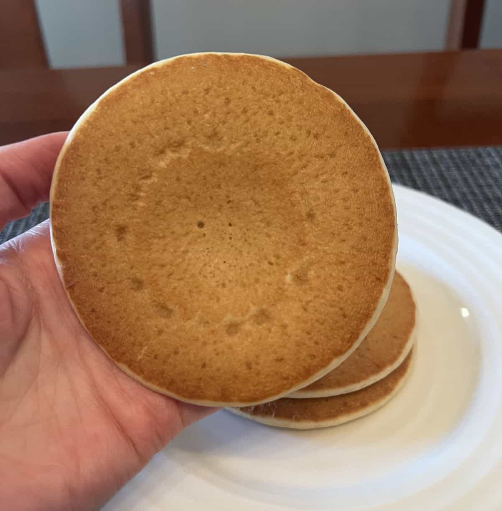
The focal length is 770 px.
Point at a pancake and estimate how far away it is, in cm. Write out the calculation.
Location: (224, 227)
Edge pixels: (129, 76), (316, 378)
Size in the image = √((316 − 129)² + (378 − 76)²) = 355 px
Actual size ≈ 10.3 cm
Depth = focal length × actual size ÷ size in the image = 770 × 10.3 ÷ 355 = 22.3 cm
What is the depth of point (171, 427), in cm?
23.1
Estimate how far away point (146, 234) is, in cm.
22.8
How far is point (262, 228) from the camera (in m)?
0.23
